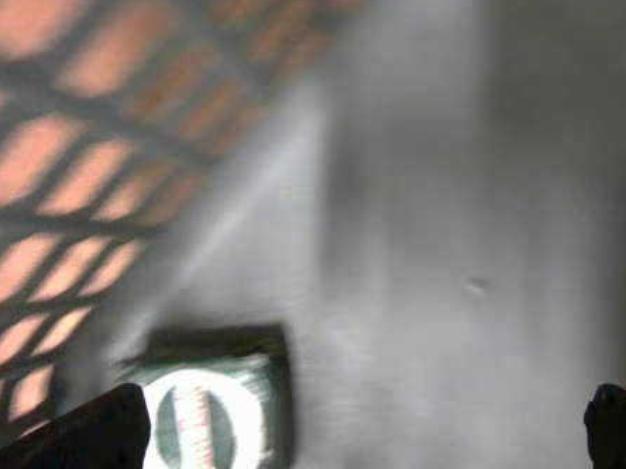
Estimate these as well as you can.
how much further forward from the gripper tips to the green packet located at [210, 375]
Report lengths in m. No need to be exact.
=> 0.08 metres
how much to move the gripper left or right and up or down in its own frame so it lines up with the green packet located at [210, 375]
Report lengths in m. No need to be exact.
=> Left: 0.06 metres; down: 0.06 metres
